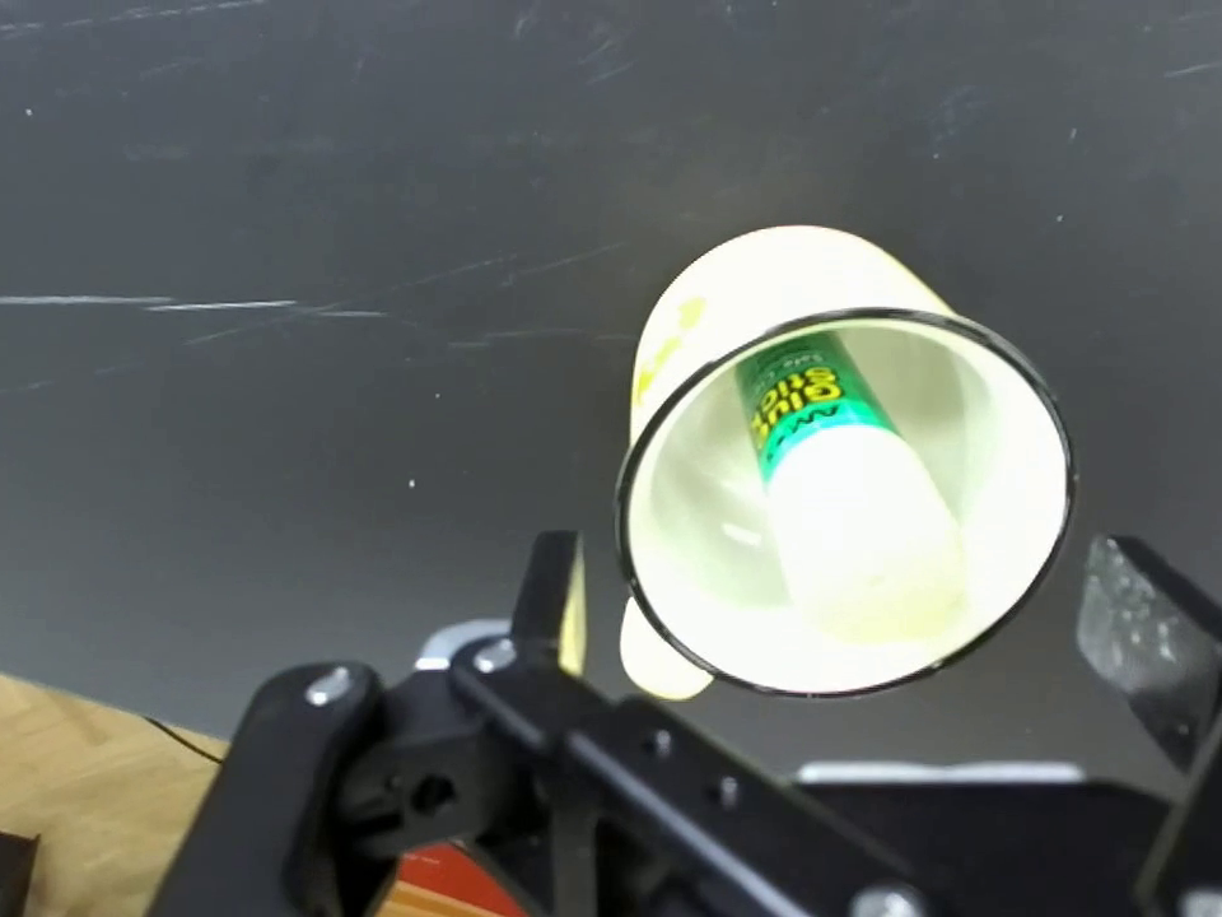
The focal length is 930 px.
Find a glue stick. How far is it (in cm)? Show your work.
Pixel: (859, 517)
Edge pixels: (768, 515), (925, 469)
Span in pixels = √((925 - 768)² + (515 - 469)²) = 164 px
Real span ≈ 3.1 cm
Distance from the camera = focal length · real span / span in pixels = 930 · 3.1 / 164 = 17.6 cm
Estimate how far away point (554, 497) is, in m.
0.290
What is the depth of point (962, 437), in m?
0.202
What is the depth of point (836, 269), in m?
0.205
